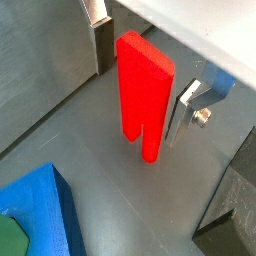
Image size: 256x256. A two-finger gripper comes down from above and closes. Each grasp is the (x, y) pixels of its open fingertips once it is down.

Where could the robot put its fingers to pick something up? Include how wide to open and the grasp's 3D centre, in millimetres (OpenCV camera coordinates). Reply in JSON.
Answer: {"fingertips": [[115, 63], [177, 124]], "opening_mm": 79, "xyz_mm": [16, -26, 143]}

